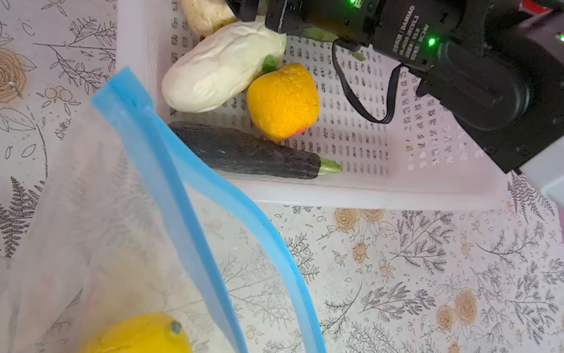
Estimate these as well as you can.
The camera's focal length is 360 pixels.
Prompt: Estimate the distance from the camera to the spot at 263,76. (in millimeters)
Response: 315

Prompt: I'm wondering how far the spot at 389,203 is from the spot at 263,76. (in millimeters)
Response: 147

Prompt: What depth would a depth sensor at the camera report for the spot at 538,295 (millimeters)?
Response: 547

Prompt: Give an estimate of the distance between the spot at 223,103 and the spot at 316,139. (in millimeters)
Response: 109

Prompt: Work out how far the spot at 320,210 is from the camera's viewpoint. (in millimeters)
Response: 383

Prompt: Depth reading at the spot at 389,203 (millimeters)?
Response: 318

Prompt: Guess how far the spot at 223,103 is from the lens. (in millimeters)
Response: 341

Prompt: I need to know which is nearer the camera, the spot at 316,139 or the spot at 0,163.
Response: spot at 0,163

